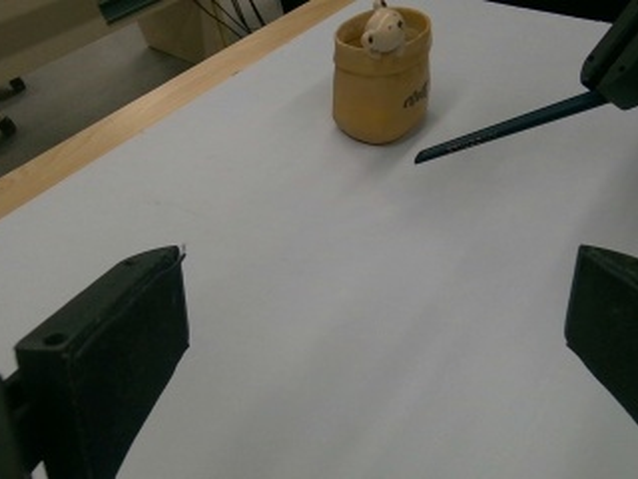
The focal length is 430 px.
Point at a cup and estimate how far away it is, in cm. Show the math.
Pixel: (381, 84)
Edges: (335, 70), (428, 75)
Apparent size = √((428 - 335)² + (75 - 70)²) = 93 px
True size ≈ 7.2 cm
Distance from the camera = focal length × true size / apparent size = 430 × 7.2 / 93 = 33.3 cm
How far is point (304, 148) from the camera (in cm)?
36.2
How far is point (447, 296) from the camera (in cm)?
25.5
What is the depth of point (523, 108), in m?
0.367
